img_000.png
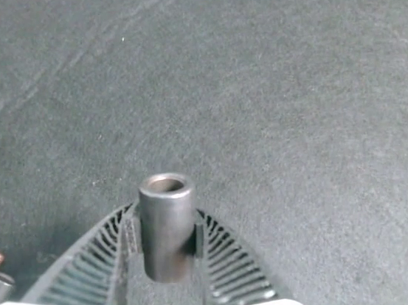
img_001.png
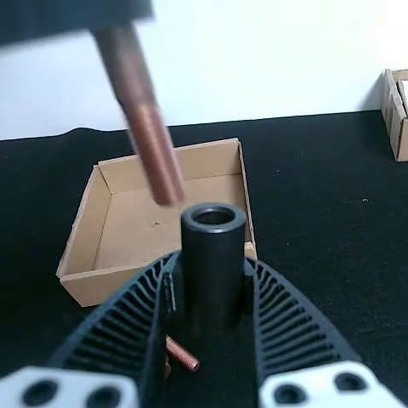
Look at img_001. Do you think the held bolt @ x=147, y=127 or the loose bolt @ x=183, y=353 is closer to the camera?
held bolt
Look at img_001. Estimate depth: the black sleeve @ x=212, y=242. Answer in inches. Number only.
4.3
